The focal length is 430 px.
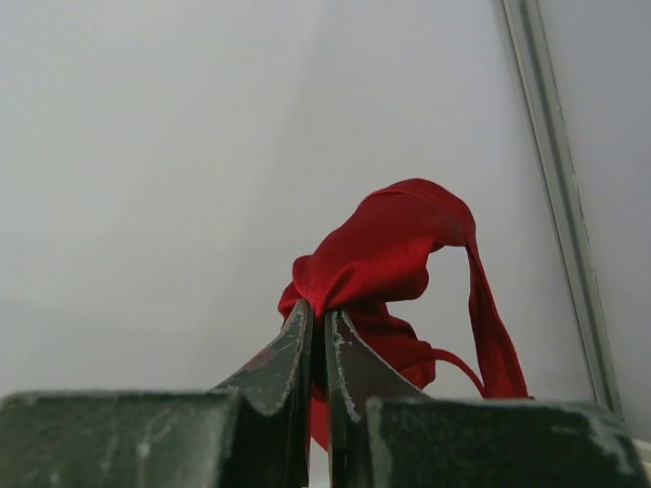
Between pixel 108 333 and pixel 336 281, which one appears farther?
pixel 108 333

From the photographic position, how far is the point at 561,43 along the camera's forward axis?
481 millimetres

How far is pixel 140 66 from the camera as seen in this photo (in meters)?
0.521

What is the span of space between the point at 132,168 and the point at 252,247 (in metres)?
0.192

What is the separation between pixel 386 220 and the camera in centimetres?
15.6

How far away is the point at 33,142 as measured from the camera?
0.556m

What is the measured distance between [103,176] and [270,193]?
22.6cm

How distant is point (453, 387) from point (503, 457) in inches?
29.76

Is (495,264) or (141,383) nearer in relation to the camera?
(495,264)

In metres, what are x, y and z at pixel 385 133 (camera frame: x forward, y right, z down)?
(0.554, 0.078, -0.144)

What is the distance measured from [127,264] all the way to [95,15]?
1.064 ft

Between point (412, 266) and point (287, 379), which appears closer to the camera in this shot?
point (287, 379)

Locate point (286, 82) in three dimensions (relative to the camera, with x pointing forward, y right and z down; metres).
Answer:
(0.530, -0.048, -0.200)

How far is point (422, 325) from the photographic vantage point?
67.7 centimetres

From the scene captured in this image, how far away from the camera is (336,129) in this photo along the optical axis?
1.812 ft

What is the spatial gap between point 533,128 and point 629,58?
157 millimetres

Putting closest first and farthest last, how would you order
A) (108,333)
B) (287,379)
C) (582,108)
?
1. (287,379)
2. (582,108)
3. (108,333)

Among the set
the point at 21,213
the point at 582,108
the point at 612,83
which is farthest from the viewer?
the point at 21,213

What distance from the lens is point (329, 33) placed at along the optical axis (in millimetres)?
508

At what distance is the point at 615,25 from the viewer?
39.5cm

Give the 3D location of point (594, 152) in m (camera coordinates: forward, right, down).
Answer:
(0.492, 0.317, -0.109)

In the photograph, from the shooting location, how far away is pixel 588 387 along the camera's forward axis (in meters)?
0.714

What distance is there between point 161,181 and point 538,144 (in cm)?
50.2
